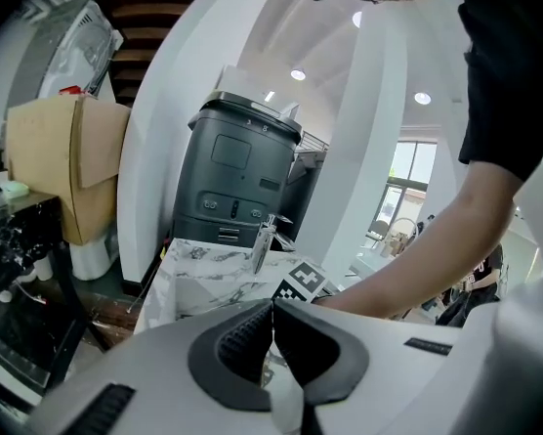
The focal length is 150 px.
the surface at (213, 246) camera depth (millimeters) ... 381
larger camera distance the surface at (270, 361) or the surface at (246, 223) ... surface at (246, 223)
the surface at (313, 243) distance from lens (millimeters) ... 655
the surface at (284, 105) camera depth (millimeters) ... 4403
